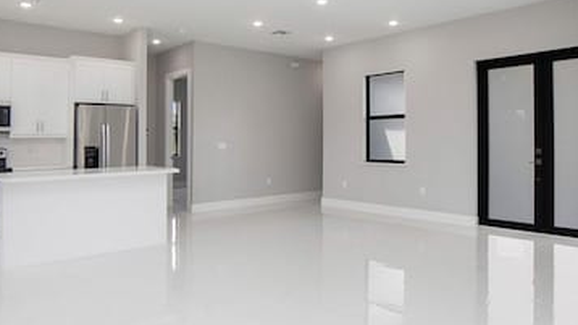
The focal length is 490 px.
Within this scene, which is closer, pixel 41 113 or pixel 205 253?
pixel 205 253

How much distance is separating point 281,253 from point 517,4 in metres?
4.30

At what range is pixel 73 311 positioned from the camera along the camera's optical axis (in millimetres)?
3211

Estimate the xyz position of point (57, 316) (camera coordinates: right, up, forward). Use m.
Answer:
(-1.53, -1.01, 3.11)

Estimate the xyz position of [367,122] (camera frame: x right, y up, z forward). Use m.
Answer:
(1.28, 0.67, 8.38)

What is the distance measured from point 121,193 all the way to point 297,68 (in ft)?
18.3

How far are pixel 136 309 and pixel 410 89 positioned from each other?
18.6ft

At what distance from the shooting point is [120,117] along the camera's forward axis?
6779 millimetres

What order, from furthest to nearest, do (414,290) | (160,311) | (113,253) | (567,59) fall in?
(567,59)
(113,253)
(414,290)
(160,311)

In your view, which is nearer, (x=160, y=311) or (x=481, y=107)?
(x=160, y=311)

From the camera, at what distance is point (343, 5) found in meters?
6.23

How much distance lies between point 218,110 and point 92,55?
2.23 m

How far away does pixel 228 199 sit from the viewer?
8595 millimetres

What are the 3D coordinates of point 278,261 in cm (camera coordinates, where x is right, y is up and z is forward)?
(-12, -96, 480)

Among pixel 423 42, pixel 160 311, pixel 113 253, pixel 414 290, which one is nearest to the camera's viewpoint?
pixel 160 311

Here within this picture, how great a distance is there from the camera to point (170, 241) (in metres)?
5.63

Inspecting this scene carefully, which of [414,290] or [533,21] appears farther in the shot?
[533,21]

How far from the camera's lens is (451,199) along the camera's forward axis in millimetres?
7220

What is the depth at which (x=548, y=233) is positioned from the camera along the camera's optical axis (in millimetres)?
6345

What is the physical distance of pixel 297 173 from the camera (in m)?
9.79

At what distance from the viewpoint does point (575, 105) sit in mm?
6177

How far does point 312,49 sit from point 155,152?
3465 millimetres

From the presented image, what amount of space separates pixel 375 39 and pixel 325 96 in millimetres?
1369
